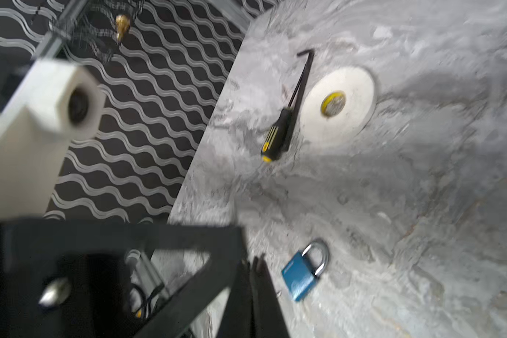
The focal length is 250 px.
1. Does the blue padlock at pixel (299, 275) fall outside a 47 cm radius around the gripper's fingertips? Answer yes or no.
no
2. In which horizontal direction in the image must the white tape roll at pixel (338, 103) be moved to line up with the gripper?
left
3. In what sideways direction, relative to this photo, does the screwdriver at pixel (277, 140) have to be moved to line up with the gripper?
left
4. For moving the white tape roll at pixel (338, 103) to the blue padlock at pixel (299, 275), state the direction in the image: up or down.
down
5. To put the blue padlock at pixel (299, 275) at the screwdriver at pixel (277, 140), which way in the frame must it move? Answer with up or down.
up
